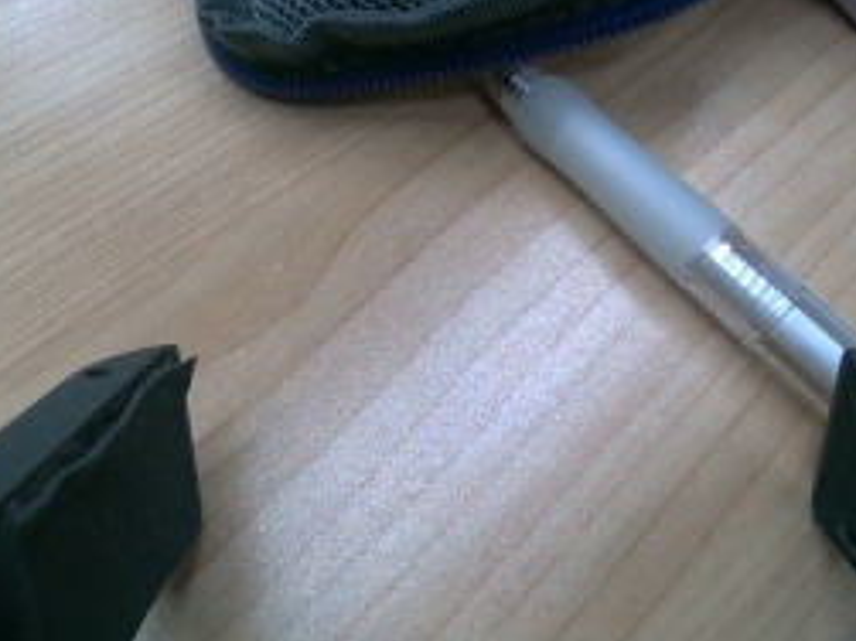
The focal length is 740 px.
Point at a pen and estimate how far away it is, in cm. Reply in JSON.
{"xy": [745, 288], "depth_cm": 10.5}
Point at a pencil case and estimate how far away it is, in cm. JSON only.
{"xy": [308, 46], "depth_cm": 11.5}
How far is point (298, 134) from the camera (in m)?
0.127
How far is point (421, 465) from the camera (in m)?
0.103
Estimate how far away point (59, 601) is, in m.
0.065
